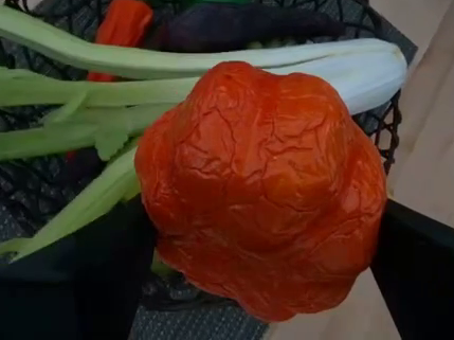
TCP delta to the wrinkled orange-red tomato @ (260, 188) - left by 0 centimeters; up by 2 centimeters; back by 3 centimeters
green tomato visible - NO
